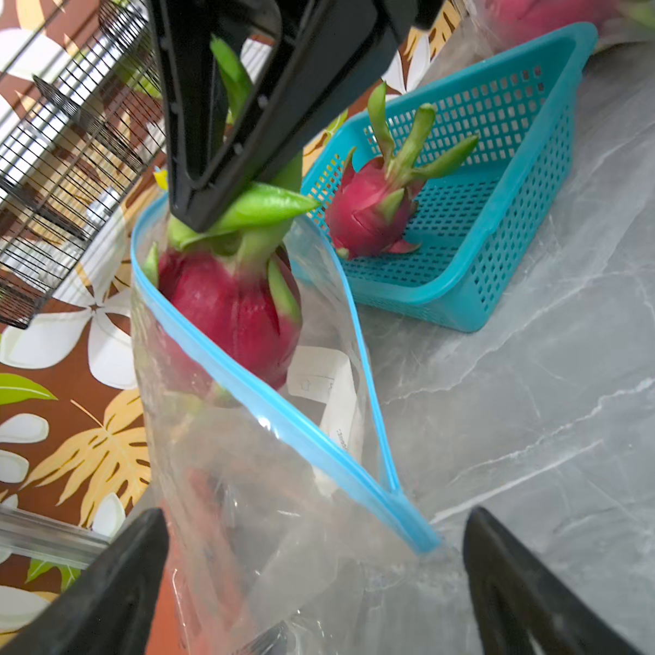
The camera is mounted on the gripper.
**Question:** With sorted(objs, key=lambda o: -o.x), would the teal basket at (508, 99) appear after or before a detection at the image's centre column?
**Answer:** before

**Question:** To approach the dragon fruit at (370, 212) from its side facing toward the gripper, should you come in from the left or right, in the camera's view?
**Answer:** left

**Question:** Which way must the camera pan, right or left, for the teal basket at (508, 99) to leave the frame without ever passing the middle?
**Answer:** left

